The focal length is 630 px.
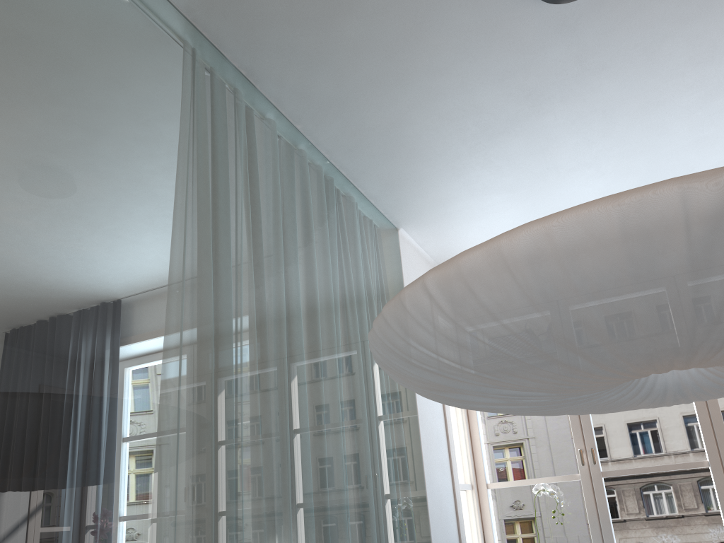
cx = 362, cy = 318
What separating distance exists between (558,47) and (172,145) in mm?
1435

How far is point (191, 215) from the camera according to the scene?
5.99 ft

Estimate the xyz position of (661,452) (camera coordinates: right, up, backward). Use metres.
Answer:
(25.59, -11.42, -53.44)

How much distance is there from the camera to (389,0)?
6.63ft

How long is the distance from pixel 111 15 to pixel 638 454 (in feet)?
196

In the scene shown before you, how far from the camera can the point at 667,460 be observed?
52998mm

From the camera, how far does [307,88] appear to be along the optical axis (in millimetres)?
2387

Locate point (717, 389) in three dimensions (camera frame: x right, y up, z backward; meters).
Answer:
(0.92, -0.18, -1.62)

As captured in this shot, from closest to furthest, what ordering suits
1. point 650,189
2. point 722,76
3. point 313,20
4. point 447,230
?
point 650,189, point 313,20, point 722,76, point 447,230

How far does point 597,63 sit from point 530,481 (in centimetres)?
245

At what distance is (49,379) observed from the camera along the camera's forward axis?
1277 millimetres

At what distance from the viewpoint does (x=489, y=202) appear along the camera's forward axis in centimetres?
337

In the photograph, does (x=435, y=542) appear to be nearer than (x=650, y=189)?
No

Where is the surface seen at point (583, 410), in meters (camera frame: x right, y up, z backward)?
(0.62, -0.26, -1.75)

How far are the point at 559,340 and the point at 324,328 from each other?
54.9 inches

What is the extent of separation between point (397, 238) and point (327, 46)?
1481mm

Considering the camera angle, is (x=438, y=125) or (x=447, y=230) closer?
(x=438, y=125)

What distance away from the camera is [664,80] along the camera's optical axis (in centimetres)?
251

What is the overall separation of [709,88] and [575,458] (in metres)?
58.7

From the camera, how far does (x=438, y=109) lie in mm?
2578

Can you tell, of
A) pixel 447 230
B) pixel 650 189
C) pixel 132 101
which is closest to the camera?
pixel 650 189

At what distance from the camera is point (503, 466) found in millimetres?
60242

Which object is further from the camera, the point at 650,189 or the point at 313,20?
the point at 313,20
